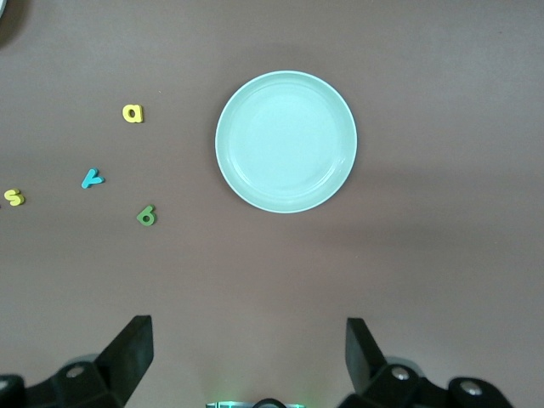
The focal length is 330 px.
The blue plate near <286, 136> is positioned to the gripper's right.
The along-axis distance from the fingertips to the blue plate near <286, 136> works out to 32.8cm.
In the gripper frame, the vertical correction needed to align with the blue plate near <286, 136> is 12.2cm up.
